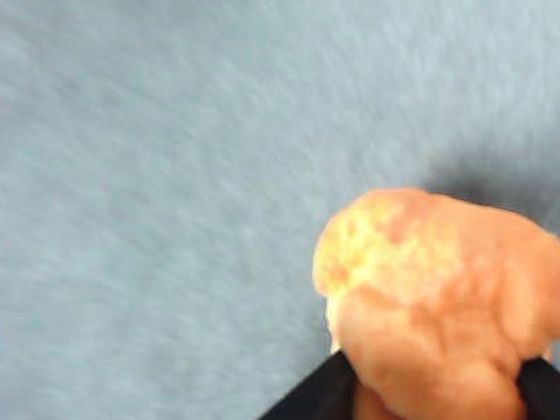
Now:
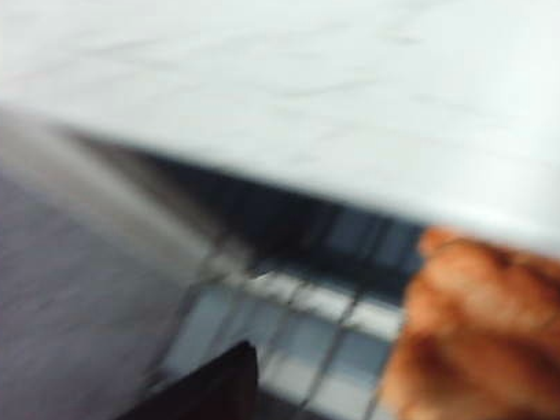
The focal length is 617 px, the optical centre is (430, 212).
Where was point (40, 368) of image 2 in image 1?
out of view
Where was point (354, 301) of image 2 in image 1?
out of view
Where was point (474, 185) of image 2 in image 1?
out of view
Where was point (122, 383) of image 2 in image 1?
out of view
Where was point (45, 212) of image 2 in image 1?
out of view
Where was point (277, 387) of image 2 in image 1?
out of view
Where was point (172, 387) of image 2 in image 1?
on the gripper
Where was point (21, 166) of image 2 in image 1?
out of view
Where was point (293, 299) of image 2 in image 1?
out of view
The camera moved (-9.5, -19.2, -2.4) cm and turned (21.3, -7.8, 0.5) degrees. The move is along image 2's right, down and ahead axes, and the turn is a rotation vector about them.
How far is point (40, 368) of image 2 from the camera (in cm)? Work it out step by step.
Same point in image 1: out of view, so can't triangulate
Estimated depth ≈ 33.6 cm
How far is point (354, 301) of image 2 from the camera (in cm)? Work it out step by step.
Same point in image 1: out of view, so can't triangulate
Estimated depth ≈ 26.3 cm
